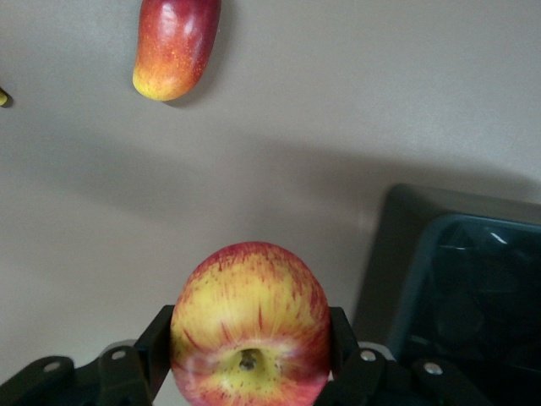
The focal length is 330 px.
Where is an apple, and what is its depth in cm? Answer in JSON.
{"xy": [250, 321], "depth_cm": 12.1}
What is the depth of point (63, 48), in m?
0.334
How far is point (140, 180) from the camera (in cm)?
37.2
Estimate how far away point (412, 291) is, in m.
0.275
